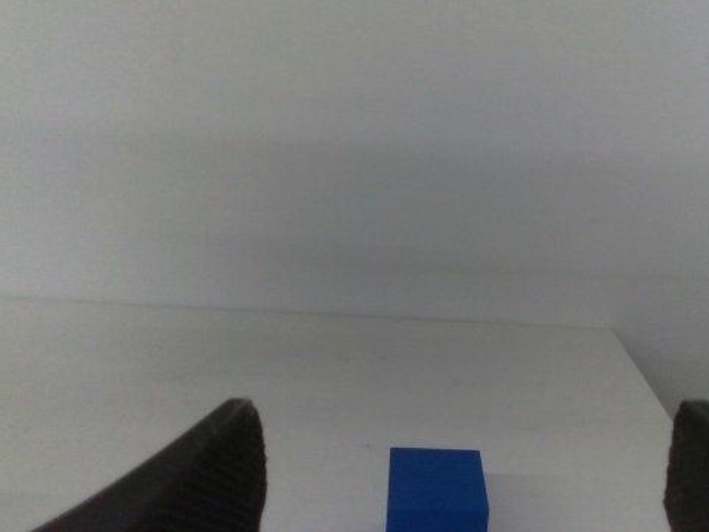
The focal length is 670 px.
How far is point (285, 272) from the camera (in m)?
0.66
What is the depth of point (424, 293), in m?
0.67
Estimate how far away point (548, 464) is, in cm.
44.9
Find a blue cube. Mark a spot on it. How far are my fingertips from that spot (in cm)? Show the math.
Where the fingertips would meet: pixel (472, 443), depth ~ 11.9 cm
Blue cube: pixel (437, 500), depth ~ 33.1 cm
Ahead = object depth - fingertip depth = 33.1 - 11.9 = 21.2 cm
Right of the fingertips ~ -0.5 cm
Down from the fingertips ~ 8.5 cm
Straight-line distance = sqrt(ahead**2 + right**2 + down**2) = sqrt(21.2**2 + (-0.5)**2 + 8.5**2) = 22.8 cm
